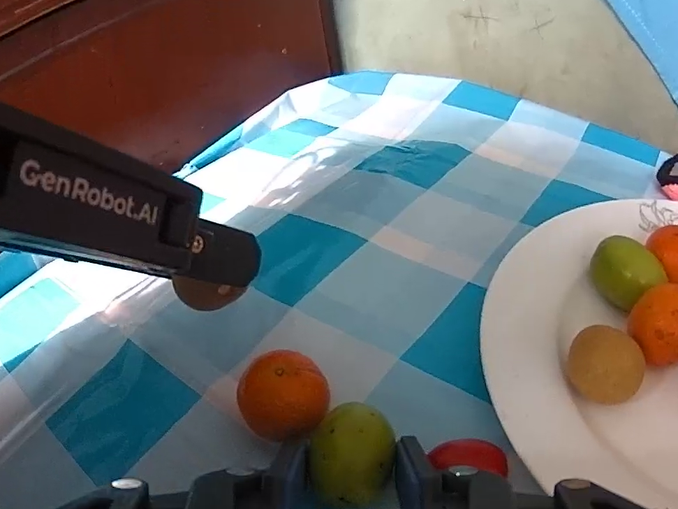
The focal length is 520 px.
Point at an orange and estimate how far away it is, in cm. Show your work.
Pixel: (284, 393)
Endpoints: (238, 406), (328, 382)
Span in pixels = √((328 - 238)² + (406 - 382)²) = 93 px
Real span ≈ 3.3 cm
Depth = focal length × real span / span in pixels = 520 × 3.3 / 93 = 18.5 cm
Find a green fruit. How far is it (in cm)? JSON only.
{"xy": [352, 463], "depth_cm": 13.6}
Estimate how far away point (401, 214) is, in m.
0.27
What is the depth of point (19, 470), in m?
0.19
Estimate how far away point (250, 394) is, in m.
0.18
